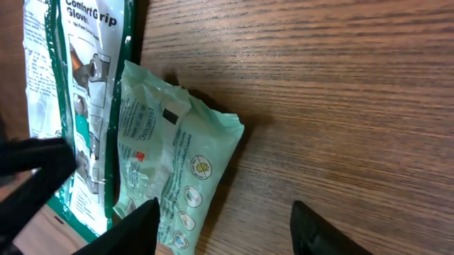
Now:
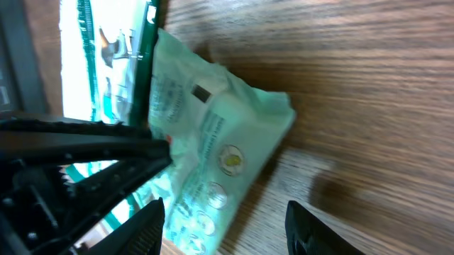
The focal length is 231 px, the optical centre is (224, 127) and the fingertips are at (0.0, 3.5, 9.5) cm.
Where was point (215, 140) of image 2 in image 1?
[187, 152]
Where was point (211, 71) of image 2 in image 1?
[175, 96]
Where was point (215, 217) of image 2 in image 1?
[193, 215]
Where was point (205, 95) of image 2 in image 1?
[174, 118]
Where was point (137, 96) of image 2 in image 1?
[113, 117]
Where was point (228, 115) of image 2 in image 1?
[194, 132]
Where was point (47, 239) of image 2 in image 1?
out of view
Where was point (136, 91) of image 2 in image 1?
[112, 111]
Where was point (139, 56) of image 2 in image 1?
[116, 79]
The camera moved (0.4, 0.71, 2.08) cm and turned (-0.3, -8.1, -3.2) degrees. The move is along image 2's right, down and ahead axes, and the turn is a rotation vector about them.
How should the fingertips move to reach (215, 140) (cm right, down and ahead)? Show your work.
In image 1: (187, 152)
Lens distortion: small
Corrected for the turn = (187, 152) rotated by (0.3, 8.1, 3.2) degrees = (219, 149)
Disparity in y = 149 - 140 = 9 px, too small to triangulate
Estimated depth ≈ 9.8 cm
Right of the camera = (x - centre x) × depth / focal length = (215 - 224) × 9.8 / 231 = -0.4 cm
Down from the camera = (y - centre y) × depth / focal length = (140 - 127) × 9.8 / 231 = 0.6 cm
Offset = (right, down, depth) - fingertips = (-0.4, 0.6, 9.8) - (0.0, 3.5, 9.5) = (-0.4, -2.9, 0.3) cm
If I closed now, would that point be between the fingertips? no
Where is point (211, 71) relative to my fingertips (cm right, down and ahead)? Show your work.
In image 1: (175, 96)
Lens distortion: small
Corrected for the turn = (175, 96) rotated by (0.3, 8.1, 3.2) degrees = (210, 94)
Disparity in y = 94 - 71 = 23 px
Pixels from centre = 94 - 127 = -33 px
Depth = (focal length × move down - pixels from centre × move ahead) / disparity = (231 × 0.71 - (-33) × 2.08) / 23 = (164.01 - (-68.64)) / 23 = 232.65 / 23 = 10.1 cm
Right of the camera = (x - centre x) × depth / focal length = (211 - 224) × 10.1 / 231 = -0.6 cm
Down from the camera = (y - centre y) × depth / focal length = (71 - 127) × 10.1 / 231 = -2.4 cm
Offset = (right, down, depth) - fingertips = (-0.6, -2.4, 10.1) - (0.0, 3.5, 9.5) = (-0.6, -5.9, 0.6) cm
If I closed now, would that point be between the fingertips? no
